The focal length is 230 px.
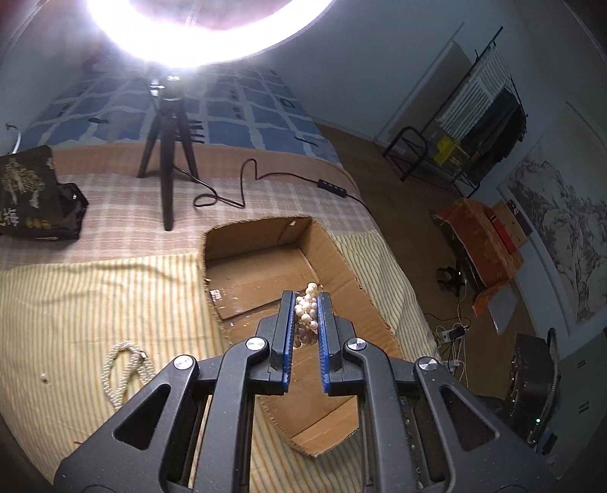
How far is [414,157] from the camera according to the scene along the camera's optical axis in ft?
7.153

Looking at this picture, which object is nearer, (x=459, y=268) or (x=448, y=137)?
(x=459, y=268)

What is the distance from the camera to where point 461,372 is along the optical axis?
31.27 inches

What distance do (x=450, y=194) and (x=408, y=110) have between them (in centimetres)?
113.5

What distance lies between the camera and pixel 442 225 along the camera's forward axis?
1.512 m

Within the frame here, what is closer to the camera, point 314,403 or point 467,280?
point 314,403

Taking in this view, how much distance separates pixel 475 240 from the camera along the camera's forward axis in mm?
1277

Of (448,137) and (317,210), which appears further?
(448,137)

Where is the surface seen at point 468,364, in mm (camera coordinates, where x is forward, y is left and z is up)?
(848, -842, -639)

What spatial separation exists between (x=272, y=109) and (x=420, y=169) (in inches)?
76.86

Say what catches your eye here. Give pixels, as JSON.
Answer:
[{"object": "bunched cream pearl necklace", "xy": [305, 315]}]

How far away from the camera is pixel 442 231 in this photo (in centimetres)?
151.4

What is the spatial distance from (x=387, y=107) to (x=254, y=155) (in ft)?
5.857

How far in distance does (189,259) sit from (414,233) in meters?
1.349

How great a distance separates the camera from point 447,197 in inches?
85.53

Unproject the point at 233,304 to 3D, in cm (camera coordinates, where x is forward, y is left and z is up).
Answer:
(26.4, 8.4, -7.8)

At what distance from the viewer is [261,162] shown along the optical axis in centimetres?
47.1

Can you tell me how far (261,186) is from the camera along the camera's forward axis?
1.393 feet
